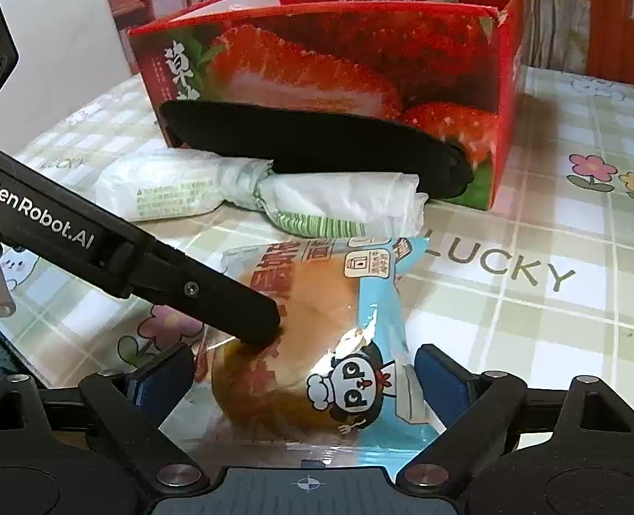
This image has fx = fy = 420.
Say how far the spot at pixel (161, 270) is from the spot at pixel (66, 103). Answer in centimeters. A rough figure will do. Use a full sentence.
A string stretched from the spot at pixel (161, 270) to the spot at pixel (66, 103) would measure 135 cm.

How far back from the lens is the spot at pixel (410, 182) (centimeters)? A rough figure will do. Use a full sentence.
In camera coordinates, the spot at pixel (410, 182) has a depth of 22 cm.

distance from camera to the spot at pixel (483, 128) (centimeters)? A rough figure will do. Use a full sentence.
The distance between the lens and the spot at pixel (483, 128) is 22 cm.

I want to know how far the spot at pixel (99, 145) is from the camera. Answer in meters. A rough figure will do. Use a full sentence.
In this image, the depth of the spot at pixel (99, 145) is roughly 0.46 m.

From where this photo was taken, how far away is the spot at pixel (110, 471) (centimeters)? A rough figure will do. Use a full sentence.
In camera coordinates, the spot at pixel (110, 471) has a depth of 5 cm.

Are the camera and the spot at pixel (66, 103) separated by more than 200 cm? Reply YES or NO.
NO

